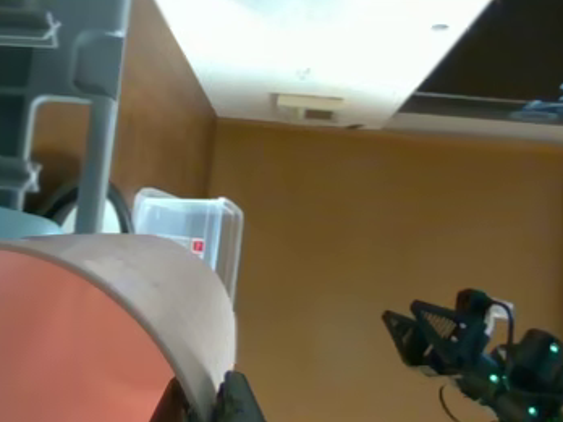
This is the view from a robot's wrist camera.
(1) The surface at column 445, row 133 nearer to the lens than the surface at column 402, row 73? Write 1 for yes and 0 for no.
Solution: 0
(2) Checking: how far is the surface at column 445, row 133 from the surface at column 491, row 293? Reply in plain English.
Solution: 0.356 m
(3) How far away from the viewer does the surface at column 486, row 123 sit? Reply in plain English.
Solution: The surface at column 486, row 123 sits about 1.204 m away.
(4) For this image, determine the depth of the surface at column 340, row 159. Reply in plain English.
Solution: Its depth is about 1.203 m.
